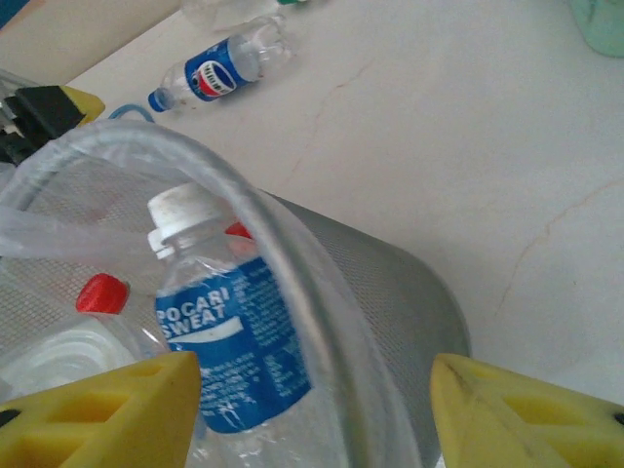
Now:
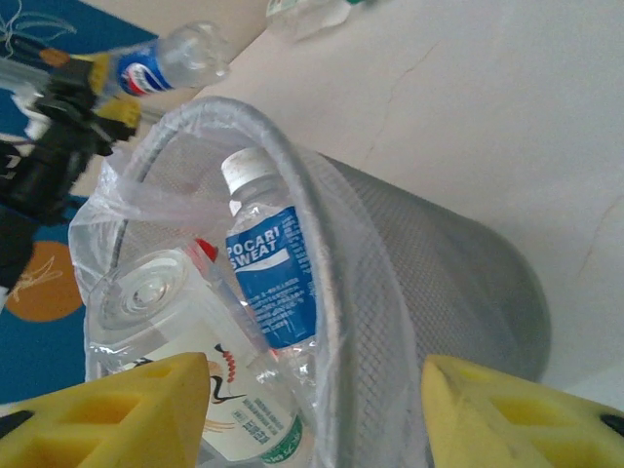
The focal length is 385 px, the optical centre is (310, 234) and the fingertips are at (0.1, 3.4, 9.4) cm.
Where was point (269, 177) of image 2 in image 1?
[214, 222]
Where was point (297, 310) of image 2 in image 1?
[252, 392]
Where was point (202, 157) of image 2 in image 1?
[116, 182]
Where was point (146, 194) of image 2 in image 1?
[34, 225]
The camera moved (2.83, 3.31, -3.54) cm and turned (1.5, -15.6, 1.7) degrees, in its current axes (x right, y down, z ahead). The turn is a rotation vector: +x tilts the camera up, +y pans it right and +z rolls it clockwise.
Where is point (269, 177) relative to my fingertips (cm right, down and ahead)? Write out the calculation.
In image 1: (214, 222)
Lens distortion: small
Corrected for the turn = (214, 222) rotated by (-1.5, 15.6, -1.7) degrees = (321, 234)
Disparity in y = 234 − 177 = 57 px
Pixels from centre = 234 − 234 = 0 px
Depth = (focal length × move down − pixels from centre × move ahead) ÷ disparity = (385 × 3.31 − 0 × (-3.54)) ÷ 57 = (1274.35 − 0) ÷ 57 = 1274.35 ÷ 57 = 22.4 cm
Right of the camera = (x − centre x) × depth ÷ focal length = (269 − 310) × 22.4 ÷ 385 = -2.4 cm
Down from the camera = (y − centre y) × depth ÷ focal length = (177 − 234) × 22.4 ÷ 385 = -3.3 cm
From the fingertips = (right, down, depth) − fingertips = (-2.4, -3.3, 22.4) − (0.1, 3.4, 9.4) = (-2.5, -6.7, 13.0) cm
Between the fingers? no
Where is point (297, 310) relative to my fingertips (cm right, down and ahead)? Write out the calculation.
In image 1: (252, 392)
Lens distortion: small
Corrected for the turn = (252, 392) rotated by (-1.5, 15.6, -1.7) degrees = (362, 404)
Disparity in y = 404 − 310 = 94 px
Pixels from centre = 404 − 234 = 170 px
Depth = (focal length × move down − pixels from centre × move ahead) ÷ disparity = (385 × 3.31 − 170 × (-3.54)) ÷ 94 = (1274.35 − (-601.8)) ÷ 94 = 1876.15 ÷ 94 = 20.0 cm
Right of the camera = (x − centre x) × depth ÷ focal length = (297 − 310) × 20.0 ÷ 385 = -0.7 cm
Down from the camera = (y − centre y) × depth ÷ focal length = (310 − 234) × 20.0 ÷ 385 = 3.9 cm
From the fingertips = (right, down, depth) − fingertips = (-0.7, 3.9, 20.0) − (0.1, 3.4, 9.4) = (-0.8, 0.5, 10.6) cm
Between the fingers? no
